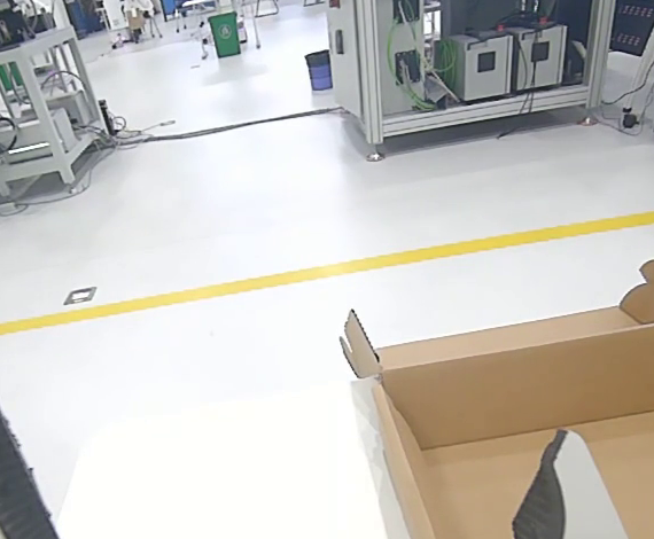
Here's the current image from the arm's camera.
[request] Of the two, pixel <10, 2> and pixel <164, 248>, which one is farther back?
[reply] pixel <10, 2>
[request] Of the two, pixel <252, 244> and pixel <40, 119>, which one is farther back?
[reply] pixel <40, 119>
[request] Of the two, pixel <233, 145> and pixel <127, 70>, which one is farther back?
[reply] pixel <127, 70>
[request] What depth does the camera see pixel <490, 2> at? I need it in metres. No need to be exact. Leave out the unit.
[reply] 3.3
